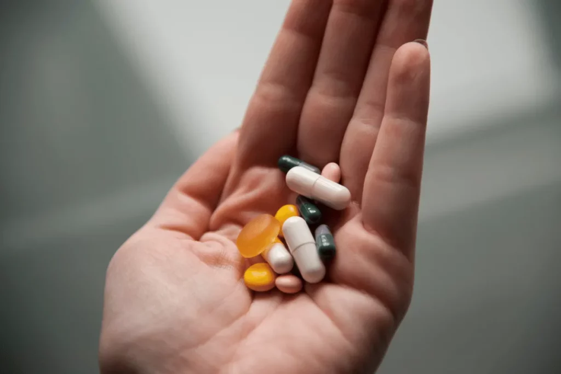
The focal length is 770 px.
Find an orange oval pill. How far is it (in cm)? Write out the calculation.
Pixel: (257, 235)
Endpoints: (240, 253), (275, 218)
Size in pixels = √((275 - 240)² + (253 - 218)²) = 49 px
Physical size ≈ 1.5 cm
Distance = focal length · physical size / size in pixels = 770 · 1.5 / 49 = 23.6 cm
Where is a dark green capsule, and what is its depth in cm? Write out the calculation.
Pixel: (293, 162)
Endpoints: (278, 161), (321, 171)
Size in pixels = √((321 - 278)² + (171 - 161)²) = 44 px
Physical size ≈ 1.4 cm
Distance = focal length · physical size / size in pixels = 770 · 1.4 / 44 = 24.5 cm
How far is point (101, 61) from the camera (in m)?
0.313
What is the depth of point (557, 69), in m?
0.294
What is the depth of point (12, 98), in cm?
31.0
